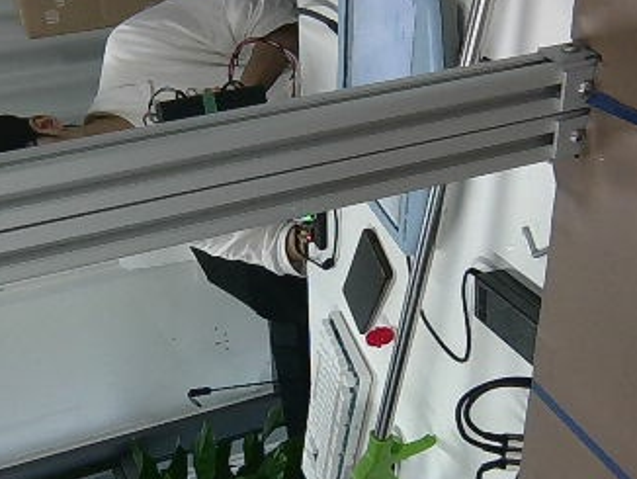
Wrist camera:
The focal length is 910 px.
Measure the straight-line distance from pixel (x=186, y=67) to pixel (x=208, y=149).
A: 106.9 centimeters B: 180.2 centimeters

A

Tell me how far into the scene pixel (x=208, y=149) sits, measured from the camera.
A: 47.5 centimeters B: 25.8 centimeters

A

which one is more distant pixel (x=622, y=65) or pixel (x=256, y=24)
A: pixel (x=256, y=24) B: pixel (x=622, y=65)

A

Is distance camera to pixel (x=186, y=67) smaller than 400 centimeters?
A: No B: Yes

B

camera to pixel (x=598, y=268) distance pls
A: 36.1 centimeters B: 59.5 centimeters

B

